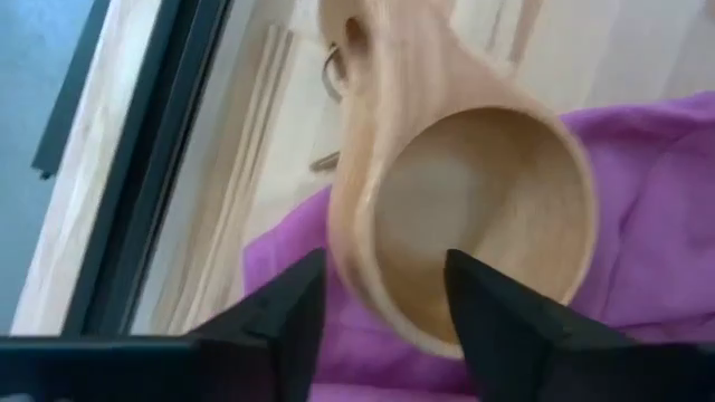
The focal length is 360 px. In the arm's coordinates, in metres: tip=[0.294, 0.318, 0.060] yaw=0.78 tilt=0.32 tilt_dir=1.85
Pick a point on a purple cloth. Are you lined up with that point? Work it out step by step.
Purple cloth: at (646, 294)
Going straight down, the gripper lands at: (369, 243)
Error right in the image ≈ 0.156 m
Error up in the image ≈ -0.035 m
Image right, in the arm's axes = (cos(yaw), sin(yaw)) = (cos(0.78), sin(0.78)) = (0.711, 0.703)
Image up, in the arm's axes = (-sin(yaw), cos(yaw)) = (-0.703, 0.711)
Move = error right × image right + error up × image up = 0.156 × (0.711, 0.703) + (-0.035) × (-0.703, 0.711) = (0.136, 0.085) m
Target = tip + move = (0.294, 0.318) + (0.136, 0.085) = (0.430, 0.403) m
Length of the move = √(0.136² + 0.085²) = 0.160 m
Lined up (within 0.02 m)? 0.160 ≥ 0.02, so no
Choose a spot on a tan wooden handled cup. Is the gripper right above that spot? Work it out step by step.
Tan wooden handled cup: at (463, 174)
Going straight down, the gripper lands at: (369, 243)
Error right in the image ≈ 0.042 m
Error up in the image ≈ 0.029 m
Image right, in the arm's axes = (cos(yaw), sin(yaw)) = (cos(0.78), sin(0.78)) = (0.711, 0.703)
Image up, in the arm's axes = (-sin(yaw), cos(yaw)) = (-0.703, 0.711)
Move = error right × image right + error up × image up = 0.042 × (0.711, 0.703) + 0.029 × (-0.703, 0.711) = (0.009, 0.050) m
Target = tip + move = (0.294, 0.318) + (0.009, 0.050) = (0.303, 0.368) m
Length of the move = √(0.009² + 0.050²) = 0.051 m
Lined up (within 0.02 m)? 0.051 ≥ 0.02, so no
